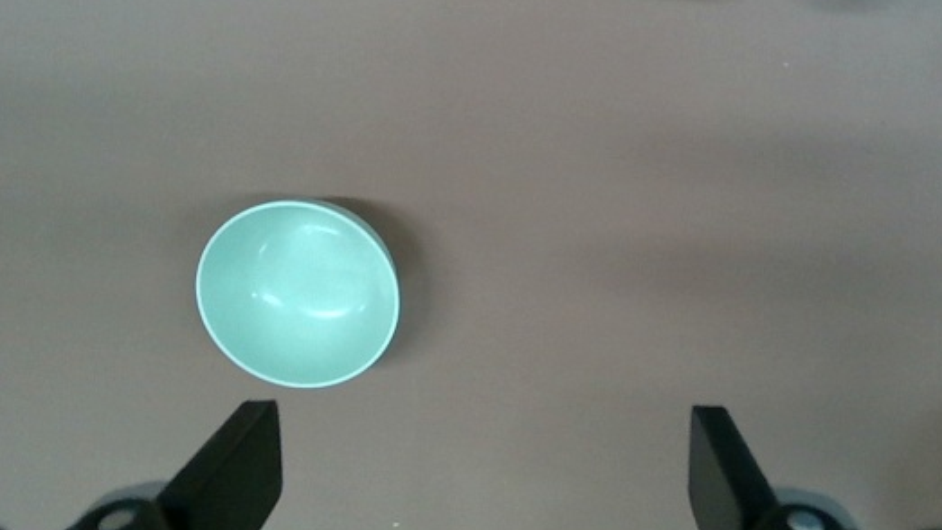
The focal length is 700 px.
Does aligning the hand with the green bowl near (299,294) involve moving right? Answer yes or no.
no

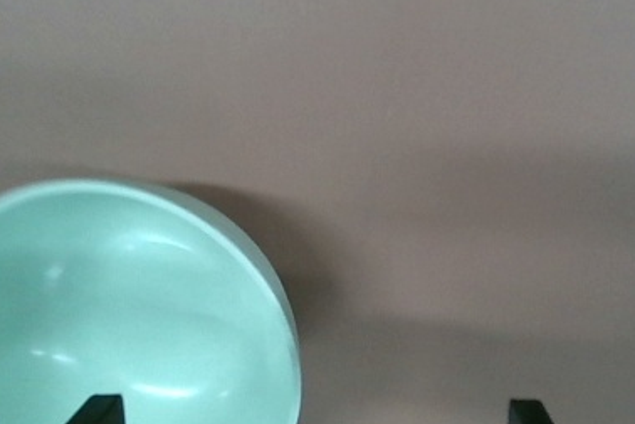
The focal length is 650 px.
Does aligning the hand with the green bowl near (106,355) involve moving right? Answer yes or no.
no

